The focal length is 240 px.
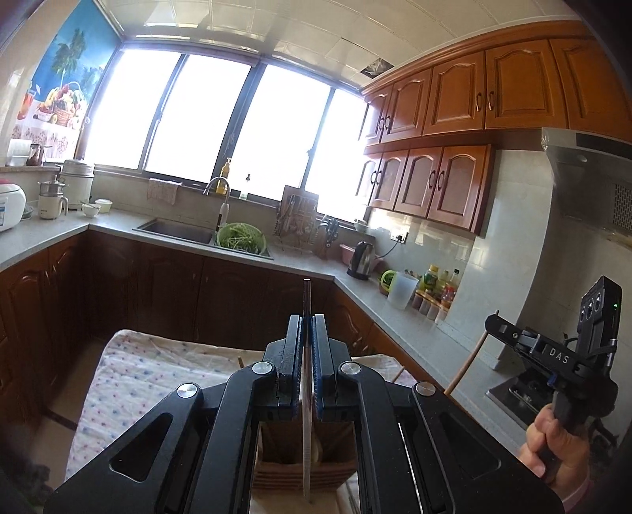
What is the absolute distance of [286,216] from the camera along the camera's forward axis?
1579 millimetres

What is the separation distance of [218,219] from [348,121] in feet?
4.523

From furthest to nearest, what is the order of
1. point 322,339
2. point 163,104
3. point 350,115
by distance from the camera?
point 350,115 → point 163,104 → point 322,339

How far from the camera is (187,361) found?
17.93 inches

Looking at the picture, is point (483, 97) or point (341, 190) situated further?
point (341, 190)

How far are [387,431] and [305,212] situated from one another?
161.0 centimetres

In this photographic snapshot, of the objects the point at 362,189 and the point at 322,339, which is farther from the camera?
the point at 362,189

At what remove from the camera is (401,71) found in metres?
1.182

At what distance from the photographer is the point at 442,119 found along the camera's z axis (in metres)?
0.916

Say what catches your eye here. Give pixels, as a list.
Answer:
- wooden holder (280, 476)
- chopstick (306, 415)

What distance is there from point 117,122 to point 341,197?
81.42 inches

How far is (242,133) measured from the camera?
1673 mm

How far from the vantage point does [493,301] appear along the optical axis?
2.419ft

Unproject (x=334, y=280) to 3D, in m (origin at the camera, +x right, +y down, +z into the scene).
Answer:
(0.171, 0.116, 1.348)

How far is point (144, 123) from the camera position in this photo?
1401 mm

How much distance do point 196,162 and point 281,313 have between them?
1.294 metres

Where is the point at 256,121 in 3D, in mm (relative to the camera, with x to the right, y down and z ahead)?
(-372, -1079, 1677)

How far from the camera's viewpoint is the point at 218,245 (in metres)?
1.296
